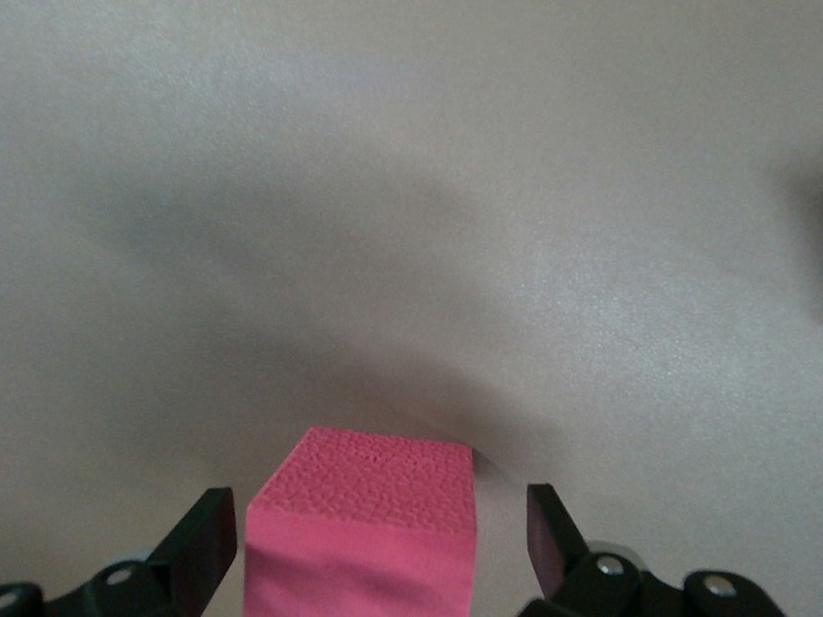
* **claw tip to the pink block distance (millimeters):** 40
